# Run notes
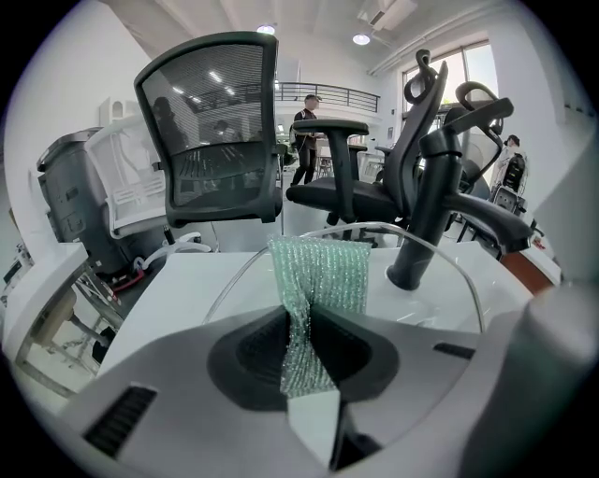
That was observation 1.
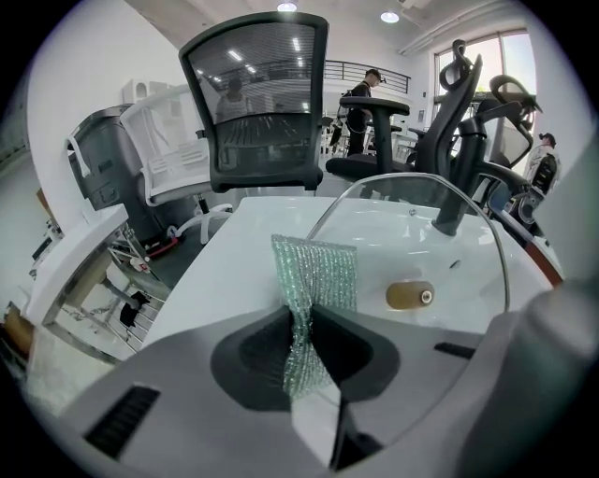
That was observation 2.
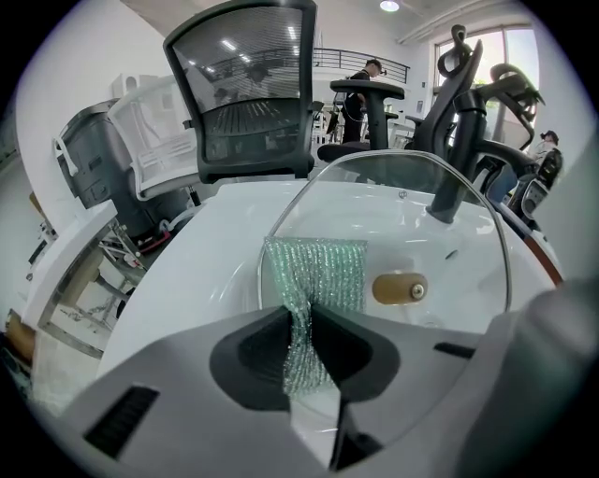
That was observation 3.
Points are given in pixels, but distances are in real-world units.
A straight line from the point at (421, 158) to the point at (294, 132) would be 43.9 centimetres long.
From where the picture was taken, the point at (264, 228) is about 14.2 centimetres away.
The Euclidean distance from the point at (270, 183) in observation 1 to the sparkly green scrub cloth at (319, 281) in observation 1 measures 44.0 centimetres.
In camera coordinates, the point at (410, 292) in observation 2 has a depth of 15.1 centimetres.
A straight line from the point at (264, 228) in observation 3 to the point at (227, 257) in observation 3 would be 4.8 centimetres long.
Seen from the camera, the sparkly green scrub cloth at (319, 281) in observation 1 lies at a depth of 10.7 centimetres.
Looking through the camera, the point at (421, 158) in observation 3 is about 12.6 centimetres away.
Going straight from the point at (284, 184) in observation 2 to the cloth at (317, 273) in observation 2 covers 48.1 centimetres.
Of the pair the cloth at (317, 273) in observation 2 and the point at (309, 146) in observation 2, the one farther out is the point at (309, 146) in observation 2.
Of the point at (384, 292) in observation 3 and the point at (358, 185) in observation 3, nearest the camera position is the point at (384, 292) in observation 3.
